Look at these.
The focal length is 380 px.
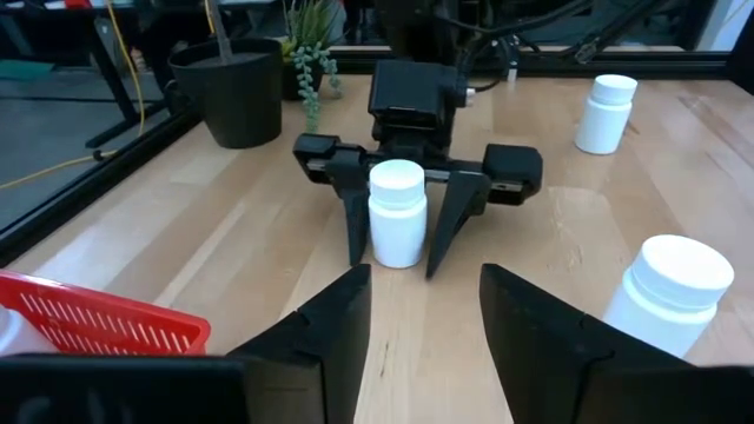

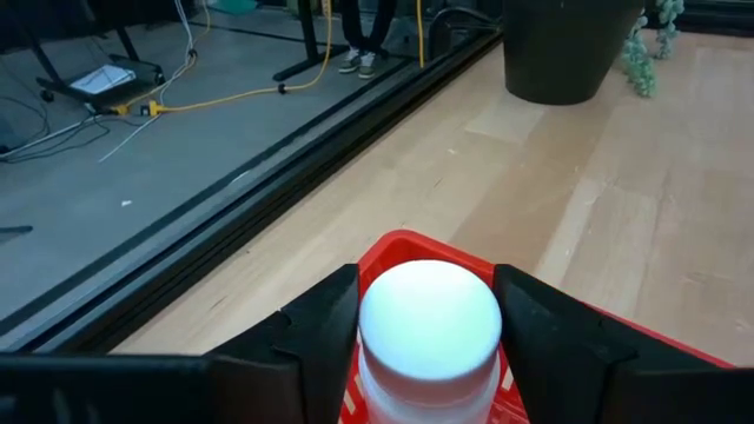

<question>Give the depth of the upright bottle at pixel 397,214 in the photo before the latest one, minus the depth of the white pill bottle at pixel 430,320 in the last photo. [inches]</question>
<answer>6.3 inches.</answer>
